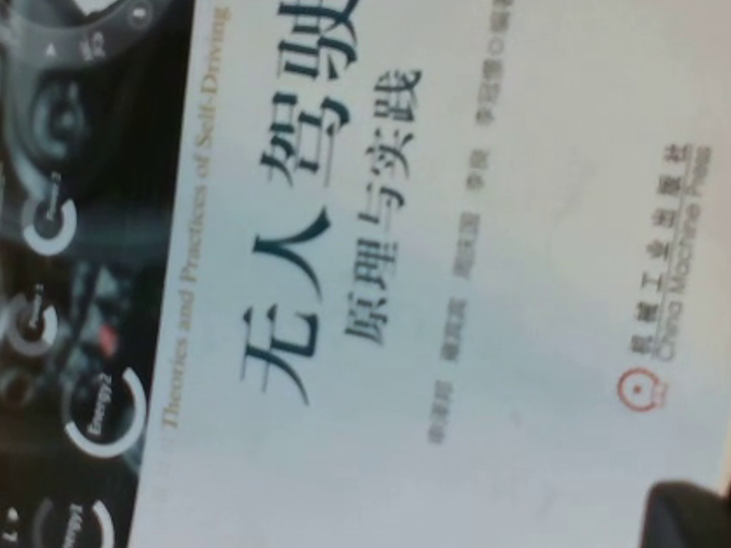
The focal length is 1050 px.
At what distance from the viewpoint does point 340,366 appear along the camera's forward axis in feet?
0.62

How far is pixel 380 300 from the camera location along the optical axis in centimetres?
18.4

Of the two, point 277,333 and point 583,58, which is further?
point 277,333

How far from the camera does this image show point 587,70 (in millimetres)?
166

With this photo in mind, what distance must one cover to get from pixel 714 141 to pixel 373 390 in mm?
69

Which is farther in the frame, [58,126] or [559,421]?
[58,126]

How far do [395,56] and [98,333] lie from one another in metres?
0.08

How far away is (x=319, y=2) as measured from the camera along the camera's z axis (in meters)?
0.19

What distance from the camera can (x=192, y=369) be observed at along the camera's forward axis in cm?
20.3

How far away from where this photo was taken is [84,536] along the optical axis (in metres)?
0.22

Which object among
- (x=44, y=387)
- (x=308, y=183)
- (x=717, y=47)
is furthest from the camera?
(x=44, y=387)

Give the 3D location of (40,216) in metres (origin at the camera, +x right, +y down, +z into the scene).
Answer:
(-0.068, -0.012, 0.219)

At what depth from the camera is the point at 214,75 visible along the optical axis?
0.20 meters

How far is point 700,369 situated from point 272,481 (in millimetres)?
79

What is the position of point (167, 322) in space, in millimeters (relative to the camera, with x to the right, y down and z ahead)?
(-39, 10, 205)

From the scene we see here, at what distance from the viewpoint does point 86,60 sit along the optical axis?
21.1 cm

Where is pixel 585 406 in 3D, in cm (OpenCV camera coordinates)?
(3.5, 2.1, 16.9)

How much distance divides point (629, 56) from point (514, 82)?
0.059 ft

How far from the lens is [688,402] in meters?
0.16

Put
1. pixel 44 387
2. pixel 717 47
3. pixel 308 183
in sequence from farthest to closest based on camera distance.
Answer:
pixel 44 387 → pixel 308 183 → pixel 717 47

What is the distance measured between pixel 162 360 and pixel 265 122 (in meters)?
0.05

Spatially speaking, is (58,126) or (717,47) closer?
(717,47)

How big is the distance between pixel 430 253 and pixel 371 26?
4.0cm
